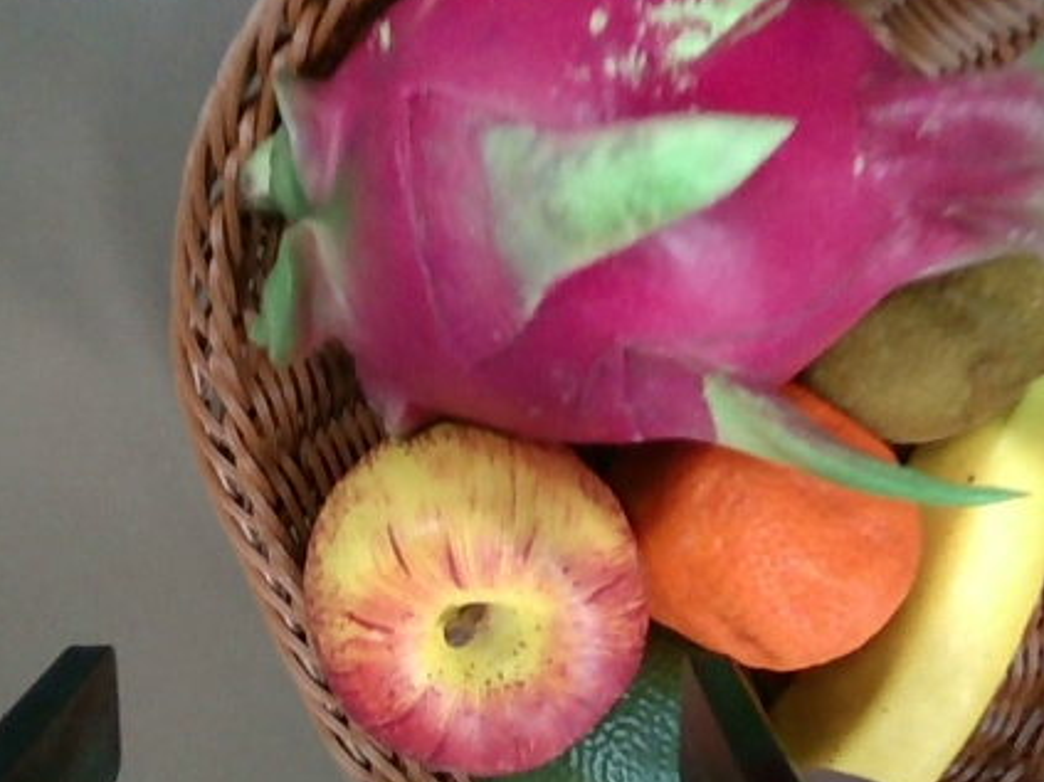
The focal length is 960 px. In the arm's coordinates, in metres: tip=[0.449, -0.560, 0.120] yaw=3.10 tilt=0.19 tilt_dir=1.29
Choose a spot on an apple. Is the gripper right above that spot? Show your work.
Apple: pixel (480, 620)
Going straight down, the gripper lands at: (412, 644)
Error right in the image ≈ 0.012 m
Error up in the image ≈ -0.001 m
Image right, in the arm's axes = (cos(yaw), sin(yaw)) = (cos(3.10), sin(3.10)) = (-0.999, 0.042)
Image up, in the arm's axes = (-sin(yaw), cos(yaw)) = (-0.042, -0.999)
Move = error right × image right + error up × image up = 0.012 × (-0.999, 0.042) + (-0.001) × (-0.042, -0.999) = (-0.012, 0.002) m
Goal = tip + move = (0.449, -0.560) + (-0.012, 0.002) = (0.437, -0.558) m
Length of the move = √((-0.012)² + 0.002²) = 0.012 m
Lined up (within 0.02 m)? 0.012 < 0.02, so yes
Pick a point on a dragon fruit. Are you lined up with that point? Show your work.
Dragon fruit: pixel (605, 183)
Going straight down, the gripper lands at: (412, 644)
Error right in the image ≈ 0.032 m
Error up in the image ≈ 0.090 m
Image right, in the arm's axes = (cos(yaw), sin(yaw)) = (cos(3.10), sin(3.10)) = (-0.999, 0.042)
Image up, in the arm's axes = (-sin(yaw), cos(yaw)) = (-0.042, -0.999)
Move = error right × image right + error up × image up = 0.032 × (-0.999, 0.042) + 0.090 × (-0.042, -0.999) = (-0.036, -0.089) m
Goal = tip + move = (0.449, -0.560) + (-0.036, -0.089) = (0.413, -0.649) m
Length of the move = √((-0.036)² + (-0.089)²) = 0.096 m
Lined up (within 0.02 m)? 0.096 ≥ 0.02, so no
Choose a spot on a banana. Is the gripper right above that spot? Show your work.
Banana: pixel (884, 714)
Going straight down, the gripper lands at: (412, 644)
Error right in the image ≈ 0.113 m
Error up in the image ≈ -0.053 m
Image right, in the arm's axes = (cos(yaw), sin(yaw)) = (cos(3.10), sin(3.10)) = (-0.999, 0.042)
Image up, in the arm's axes = (-sin(yaw), cos(yaw)) = (-0.042, -0.999)
Move = error right × image right + error up × image up = 0.113 × (-0.999, 0.042) + (-0.053) × (-0.042, -0.999) = (-0.111, 0.058) m
Goal = tip + move = (0.449, -0.560) + (-0.111, 0.058) = (0.338, -0.502) m
Length of the move = √((-0.111)² + 0.058²) = 0.125 m
Lined up (within 0.02 m)? 0.125 ≥ 0.02, so no
